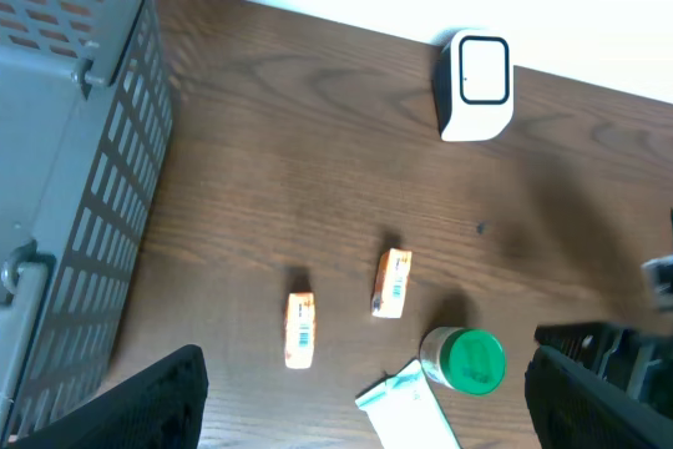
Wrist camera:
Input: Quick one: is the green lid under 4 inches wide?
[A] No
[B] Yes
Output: B
